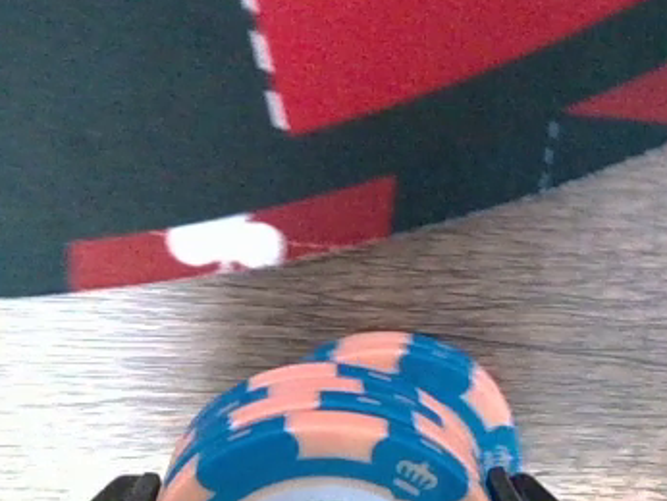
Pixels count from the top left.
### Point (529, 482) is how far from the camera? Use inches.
3.5 inches

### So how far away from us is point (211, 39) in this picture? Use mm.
96 millimetres

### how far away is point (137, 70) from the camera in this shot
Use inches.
3.8 inches

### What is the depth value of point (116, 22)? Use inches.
3.7 inches

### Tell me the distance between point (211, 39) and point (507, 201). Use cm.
4.5 centimetres

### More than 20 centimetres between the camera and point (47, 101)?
no

